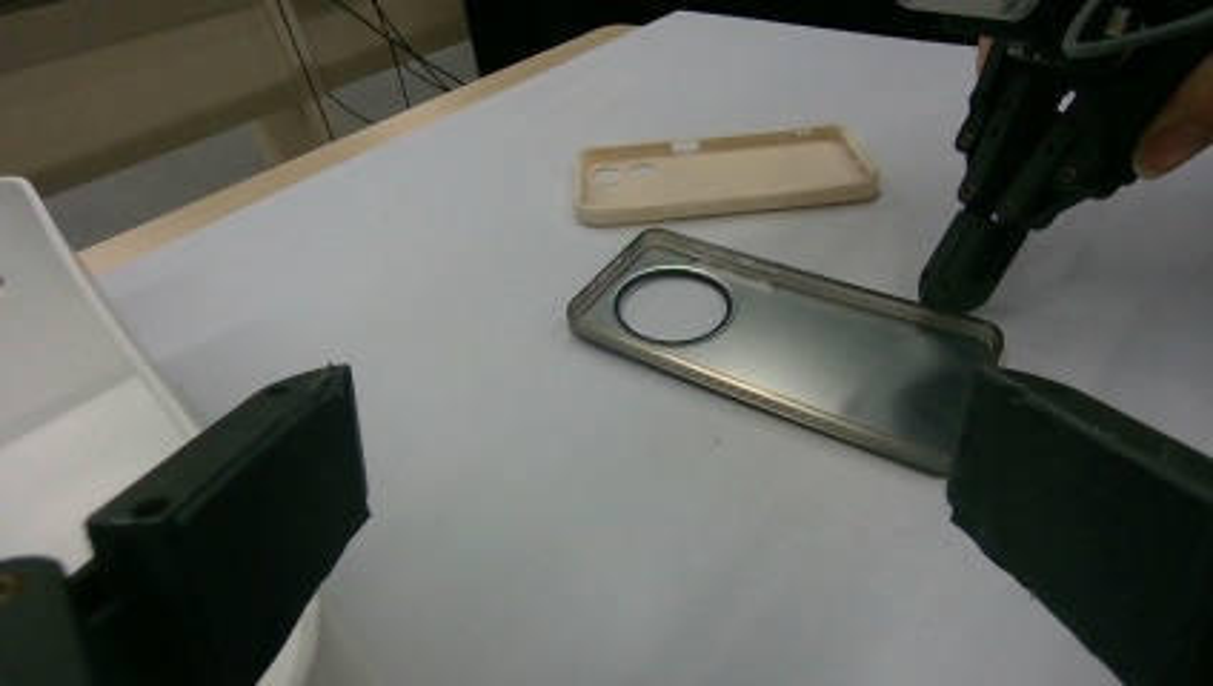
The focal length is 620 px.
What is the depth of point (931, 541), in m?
0.190
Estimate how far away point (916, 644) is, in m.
0.168
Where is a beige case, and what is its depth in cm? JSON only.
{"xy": [650, 181], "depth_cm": 37.6}
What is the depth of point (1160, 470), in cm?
6.1
